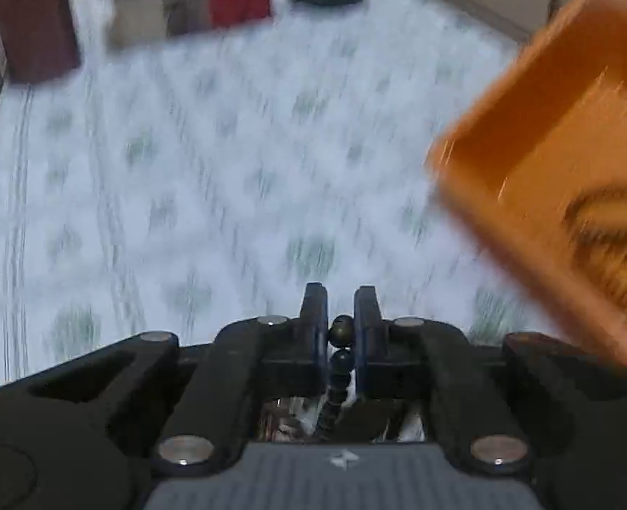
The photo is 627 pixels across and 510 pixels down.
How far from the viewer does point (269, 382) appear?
0.097 metres

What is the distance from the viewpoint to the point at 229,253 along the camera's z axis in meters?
0.376

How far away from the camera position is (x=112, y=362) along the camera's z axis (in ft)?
0.285

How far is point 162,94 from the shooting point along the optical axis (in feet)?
1.813

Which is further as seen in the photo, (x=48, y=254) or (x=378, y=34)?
(x=378, y=34)

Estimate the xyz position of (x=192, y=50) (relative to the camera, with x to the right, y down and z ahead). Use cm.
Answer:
(-15.6, -25.4, 63.2)

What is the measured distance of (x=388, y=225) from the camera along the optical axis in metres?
0.389

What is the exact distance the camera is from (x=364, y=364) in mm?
99

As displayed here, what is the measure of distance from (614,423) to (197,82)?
1.873 feet

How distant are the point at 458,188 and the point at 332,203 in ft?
0.326

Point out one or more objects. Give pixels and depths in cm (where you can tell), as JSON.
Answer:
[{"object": "orange tray", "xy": [594, 115], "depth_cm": 39.2}, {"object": "dark beaded strand", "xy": [340, 359]}]

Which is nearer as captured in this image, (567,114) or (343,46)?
(567,114)

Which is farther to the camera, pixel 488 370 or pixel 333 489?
pixel 488 370

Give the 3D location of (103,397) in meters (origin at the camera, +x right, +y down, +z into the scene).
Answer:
(-0.031, 0.022, 0.074)

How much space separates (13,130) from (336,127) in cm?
35.8

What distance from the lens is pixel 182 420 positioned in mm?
72

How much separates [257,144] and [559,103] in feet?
0.871

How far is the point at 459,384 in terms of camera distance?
0.080 m
